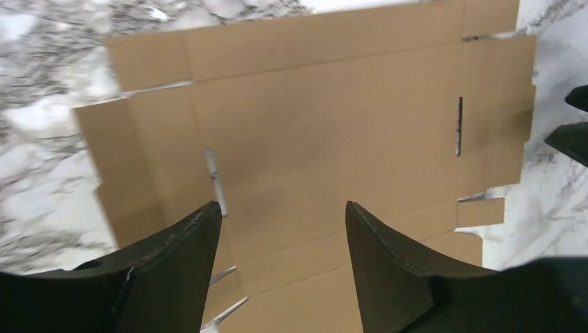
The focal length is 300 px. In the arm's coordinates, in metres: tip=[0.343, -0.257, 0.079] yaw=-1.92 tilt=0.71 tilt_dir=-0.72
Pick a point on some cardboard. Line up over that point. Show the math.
Cardboard: pixel (323, 102)
Where the gripper would land: (258, 178)
Error right in the picture: about 0.047 m
Error up in the picture: about 0.051 m
Picture right, in the arm's axes = (cos(yaw), sin(yaw)) = (cos(-1.92), sin(-1.92)) = (-0.342, -0.940)
Picture up, in the arm's axes = (-sin(yaw), cos(yaw)) = (0.940, -0.342)
Move = error right * picture right + error up * picture up = 0.047 * (-0.342, -0.940) + 0.051 * (0.940, -0.342) = (0.032, -0.062) m
New position = tip + move = (0.343, -0.257) + (0.032, -0.062) = (0.375, -0.319) m
Length of the move = sqrt(0.032^2 + (-0.062)^2) = 0.070 m
Lined up to begin with (within 0.02 m)? 0.070 >= 0.02, so no
